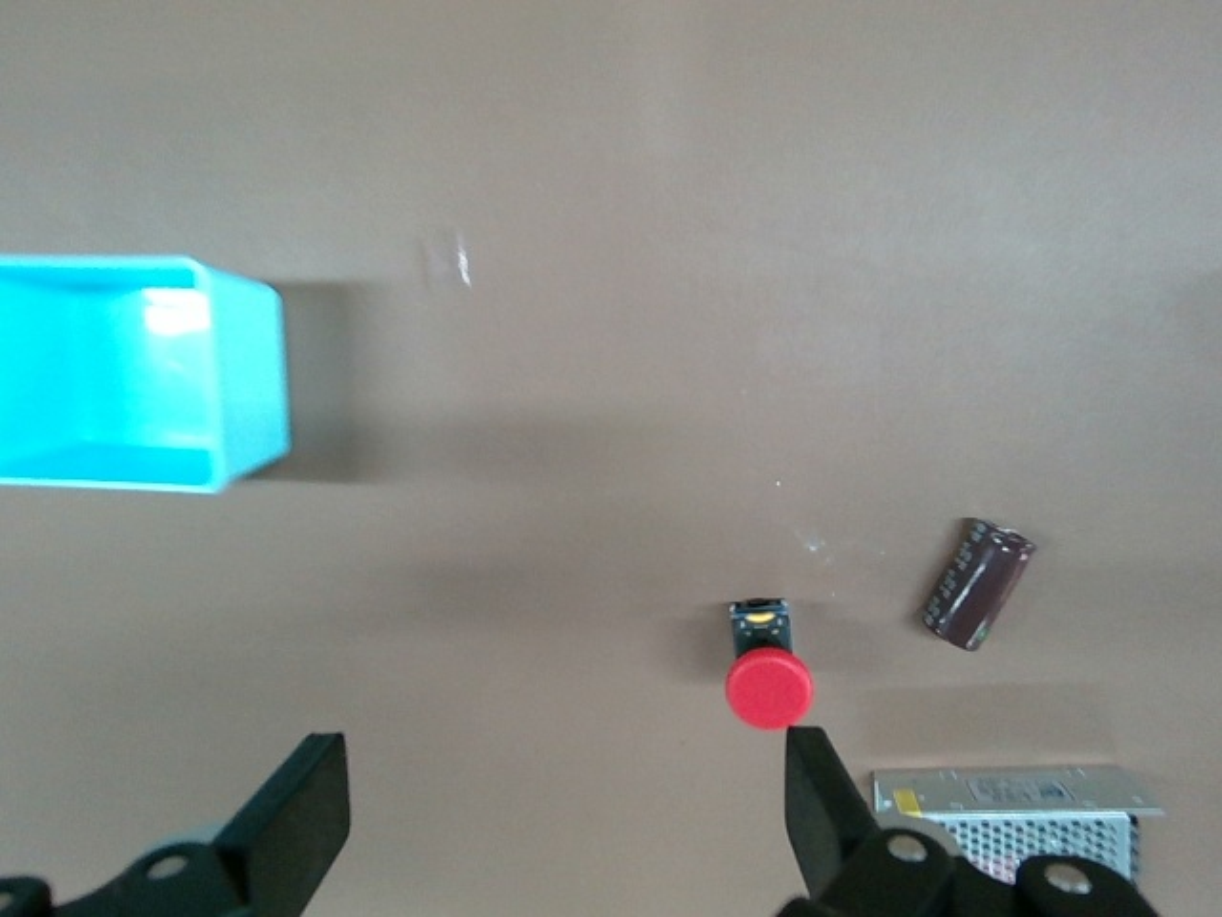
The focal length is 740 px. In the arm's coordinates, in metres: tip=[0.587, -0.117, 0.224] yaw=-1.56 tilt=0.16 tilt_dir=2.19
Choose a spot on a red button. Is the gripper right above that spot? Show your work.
Red button: at (770, 686)
Going straight down, the gripper lands at: (656, 503)
Error right in the picture ≈ 0.056 m
Error up in the picture ≈ -0.066 m
Picture right, in the arm's axes = (cos(yaw), sin(yaw)) = (cos(-1.56), sin(-1.56)) = (0.011, -1.000)
Picture up, in the arm's axes = (-sin(yaw), cos(yaw)) = (1.000, 0.011)
Move = error right × picture right + error up × picture up = 0.056 × (0.011, -1.000) + (-0.066) × (1.000, 0.011) = (-0.065, -0.057) m
Goal = tip + move = (0.587, -0.117) + (-0.065, -0.057) = (0.522, -0.174) m
Length of the move = √((-0.065)² + (-0.057)²) = 0.086 m
Lined up (within 0.02 m)? 0.086 ≥ 0.02, so no
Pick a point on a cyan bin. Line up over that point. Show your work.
Cyan bin: at (142, 363)
Going straight down, the gripper lands at: (656, 503)
Error right in the picture ≈ -0.292 m
Error up in the picture ≈ 0.078 m
Picture right, in the arm's axes = (cos(yaw), sin(yaw)) = (cos(-1.56), sin(-1.56)) = (0.011, -1.000)
Picture up, in the arm's axes = (-sin(yaw), cos(yaw)) = (1.000, 0.011)
Move = error right × picture right + error up × picture up = -0.292 × (0.011, -1.000) + 0.078 × (1.000, 0.011) = (0.075, 0.293) m
Goal = tip + move = (0.587, -0.117) + (0.075, 0.293) = (0.662, 0.176) m
Length of the move = √(0.075² + 0.293²) = 0.302 m
Already lined up (within 0.02 m)? 0.302 ≥ 0.02, so no
